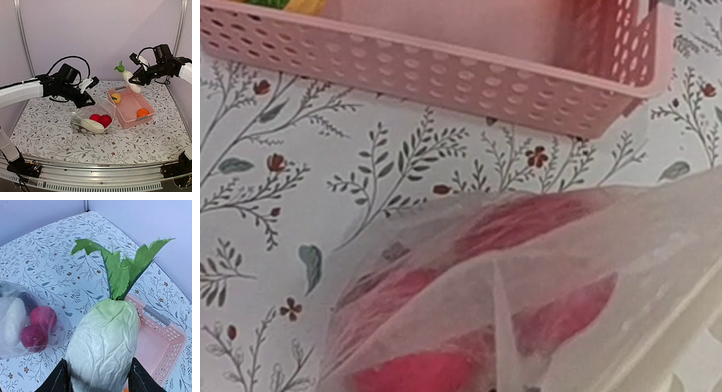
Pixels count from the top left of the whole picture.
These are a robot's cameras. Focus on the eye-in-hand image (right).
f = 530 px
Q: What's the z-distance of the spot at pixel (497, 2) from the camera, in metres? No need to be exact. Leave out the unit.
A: 0.35
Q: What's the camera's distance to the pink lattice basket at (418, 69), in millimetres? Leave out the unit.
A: 275
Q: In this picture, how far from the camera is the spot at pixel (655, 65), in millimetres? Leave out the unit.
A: 255
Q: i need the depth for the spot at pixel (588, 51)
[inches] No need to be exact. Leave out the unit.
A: 13
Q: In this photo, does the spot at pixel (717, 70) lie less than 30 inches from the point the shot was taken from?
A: Yes.
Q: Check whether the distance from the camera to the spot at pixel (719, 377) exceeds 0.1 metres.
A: Yes.
